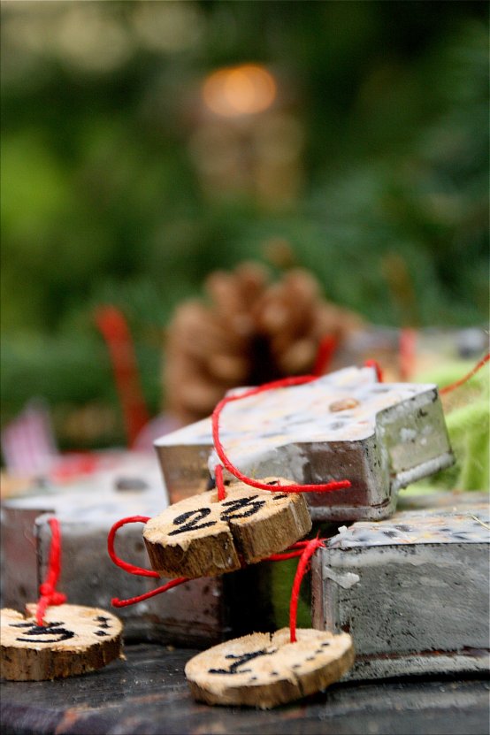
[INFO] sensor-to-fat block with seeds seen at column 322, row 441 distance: 31 cm
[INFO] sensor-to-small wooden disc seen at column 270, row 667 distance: 28 cm
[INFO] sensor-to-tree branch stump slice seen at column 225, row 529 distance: 28 cm
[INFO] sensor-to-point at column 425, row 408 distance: 33 cm
